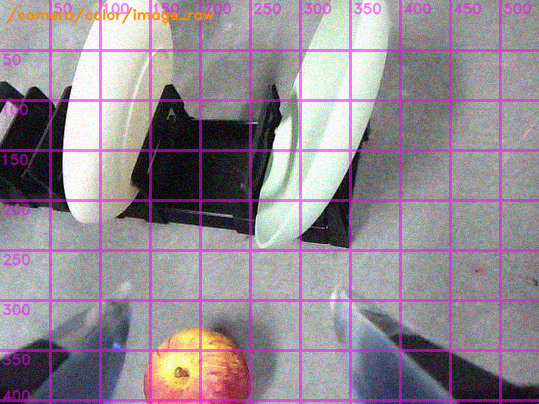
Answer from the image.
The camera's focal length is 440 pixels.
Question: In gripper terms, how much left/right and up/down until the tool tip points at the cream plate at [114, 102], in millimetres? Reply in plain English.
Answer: 79 millimeters to the left and 35 millimeters up in the end effector's frame.

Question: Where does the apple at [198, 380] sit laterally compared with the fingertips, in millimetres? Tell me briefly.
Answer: Probably 23 millimeters to the left.

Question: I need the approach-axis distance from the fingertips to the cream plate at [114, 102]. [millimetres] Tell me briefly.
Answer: 187 millimeters more.

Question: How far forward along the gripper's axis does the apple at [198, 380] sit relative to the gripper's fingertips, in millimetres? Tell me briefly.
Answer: About 119 millimeters along the axis.

